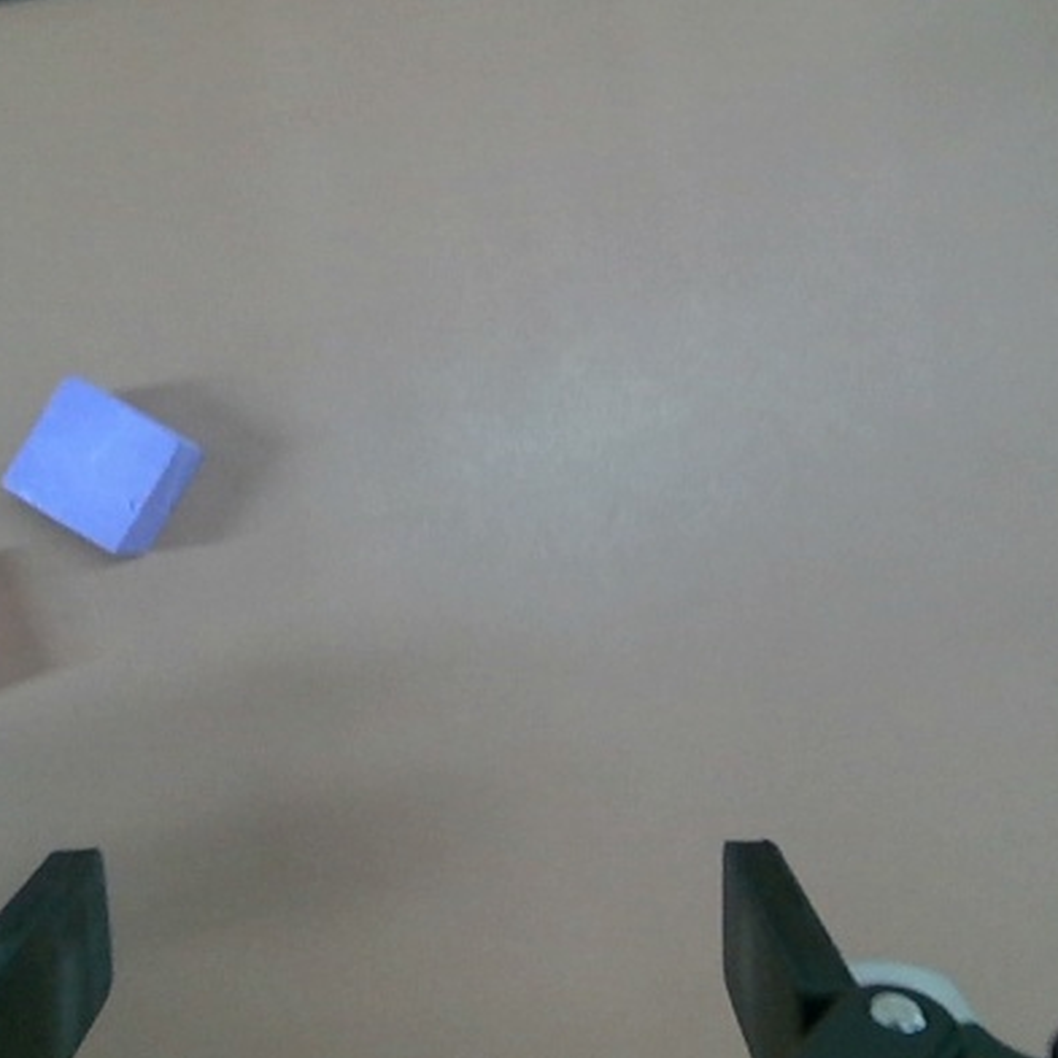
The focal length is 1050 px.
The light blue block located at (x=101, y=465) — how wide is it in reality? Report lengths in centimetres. Around 7.1 centimetres.
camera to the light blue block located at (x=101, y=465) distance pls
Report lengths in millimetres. Around 461 millimetres.
